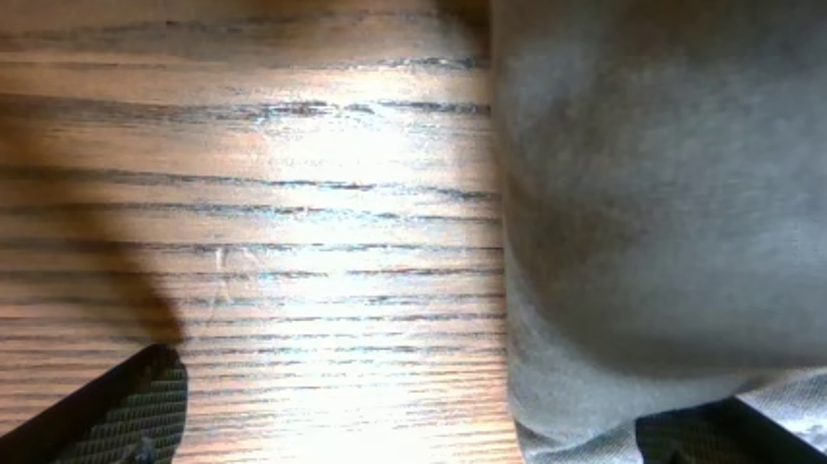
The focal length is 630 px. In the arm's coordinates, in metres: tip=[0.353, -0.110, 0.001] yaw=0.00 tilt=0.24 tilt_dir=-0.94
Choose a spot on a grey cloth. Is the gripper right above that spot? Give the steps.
Grey cloth: at (762, 99)
Spot straight below the gripper: (401, 326)
Error right in the picture ≈ 0.034 m
Error up in the picture ≈ 0.052 m
Picture right, in the arm's axes = (cos(yaw), sin(yaw)) = (cos(0.00), sin(0.00)) = (1.000, 0.000)
Picture up, in the arm's axes = (-sin(yaw), cos(yaw)) = (0.000, 1.000)
Move = error right × picture right + error up × picture up = 0.034 × (1.000, 0.000) + 0.052 × (0.000, 1.000) = (0.034, 0.052) m
Target = tip + move = (0.353, -0.110) + (0.034, 0.052) = (0.387, -0.058) m
Length of the move = √(0.034² + 0.052²) = 0.062 m
Lined up (within 0.02 m)? 0.062 ≥ 0.02, so no
